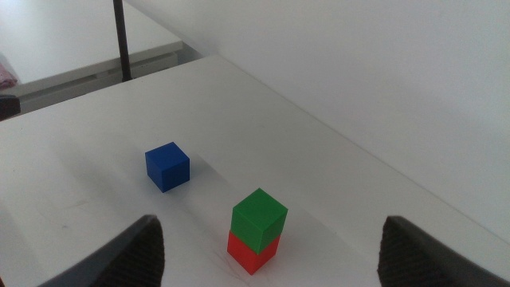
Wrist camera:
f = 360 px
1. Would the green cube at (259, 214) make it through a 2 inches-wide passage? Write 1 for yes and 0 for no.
0
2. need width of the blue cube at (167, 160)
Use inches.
3.0 inches
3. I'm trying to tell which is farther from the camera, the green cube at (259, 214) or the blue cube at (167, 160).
The blue cube
